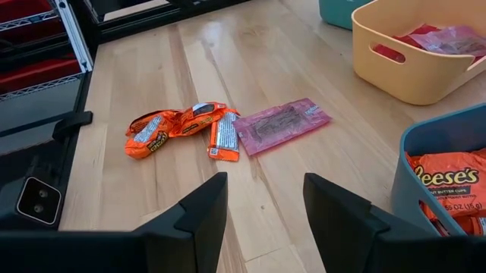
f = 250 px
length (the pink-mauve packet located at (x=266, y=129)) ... 111 mm.
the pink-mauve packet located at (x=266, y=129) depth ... 310 mm.
